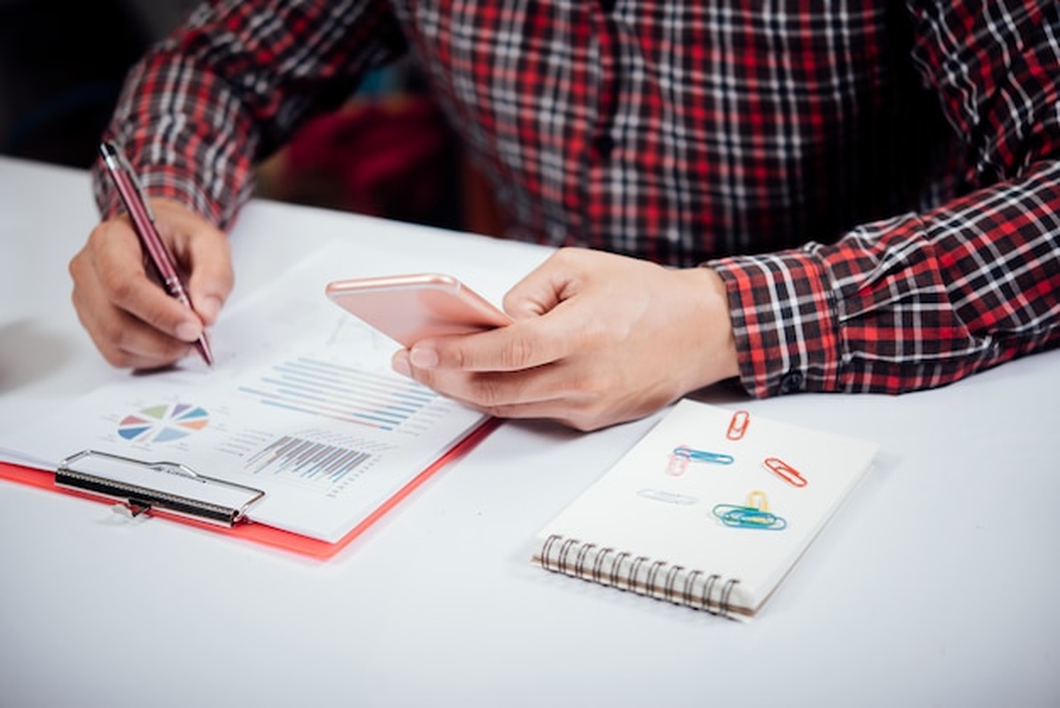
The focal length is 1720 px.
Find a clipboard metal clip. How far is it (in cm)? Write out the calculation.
Location: (158, 488)
Edges: (58, 468), (253, 503)
Span in the image = sqrt((253 - 58)^2 + (503 - 468)^2) = 198 px
Real span: about 9.7 cm
Depth = focal length * real span / span in the image = 1720 * 9.7 / 198 = 84.3 cm
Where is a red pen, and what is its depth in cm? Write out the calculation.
Location: (148, 232)
Edges: (105, 143), (212, 365)
Span in the image = sqrt((212 - 105)^2 + (365 - 143)^2) = 246 px
Real span: about 13.8 cm
Depth = focal length * real span / span in the image = 1720 * 13.8 / 246 = 96.5 cm
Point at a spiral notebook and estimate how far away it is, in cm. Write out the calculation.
Location: (705, 508)
Edges: (535, 563), (874, 454)
Span in the image = sqrt((874 - 535)^2 + (563 - 454)^2) = 356 px
Real span: about 16.5 cm
Depth = focal length * real span / span in the image = 1720 * 16.5 / 356 = 79.7 cm
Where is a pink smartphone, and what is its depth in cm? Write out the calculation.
Location: (415, 305)
Edges: (325, 293), (510, 319)
Span in the image = sqrt((510 - 325)^2 + (319 - 293)^2) = 187 px
Real span: about 8.9 cm
Depth = focal length * real span / span in the image = 1720 * 8.9 / 187 = 81.9 cm
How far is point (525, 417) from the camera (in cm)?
89.5
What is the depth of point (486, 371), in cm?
86.5
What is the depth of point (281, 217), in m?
1.16
